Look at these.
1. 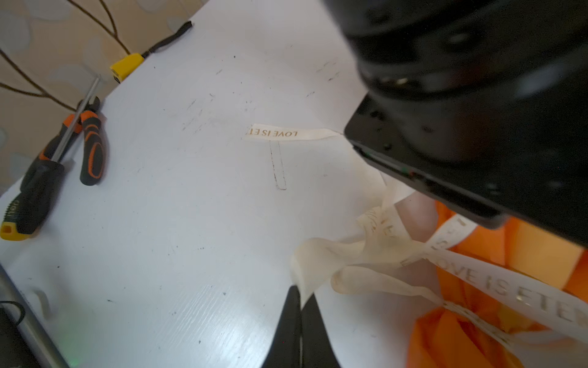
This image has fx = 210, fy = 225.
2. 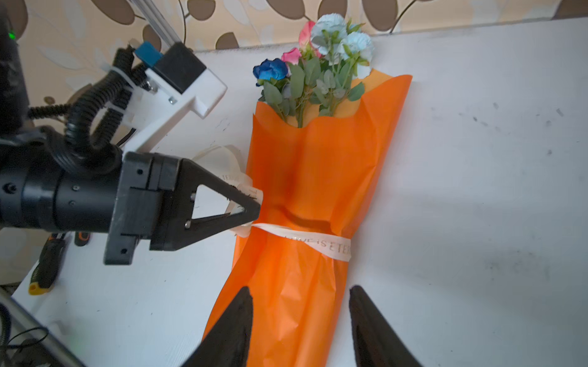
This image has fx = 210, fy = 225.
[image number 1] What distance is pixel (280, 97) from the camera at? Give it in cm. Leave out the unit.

30.4

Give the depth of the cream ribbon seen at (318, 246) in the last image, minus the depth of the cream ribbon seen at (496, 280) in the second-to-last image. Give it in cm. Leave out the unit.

11.3

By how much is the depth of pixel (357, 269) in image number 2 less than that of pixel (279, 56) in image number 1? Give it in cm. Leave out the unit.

6.6

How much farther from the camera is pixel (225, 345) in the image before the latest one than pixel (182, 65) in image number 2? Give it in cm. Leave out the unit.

3.1

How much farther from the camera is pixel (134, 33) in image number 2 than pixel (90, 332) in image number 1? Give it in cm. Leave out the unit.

40.1

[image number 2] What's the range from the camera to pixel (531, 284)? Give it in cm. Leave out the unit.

21.4

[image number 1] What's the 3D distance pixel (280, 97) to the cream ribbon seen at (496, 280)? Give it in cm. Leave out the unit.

29.1

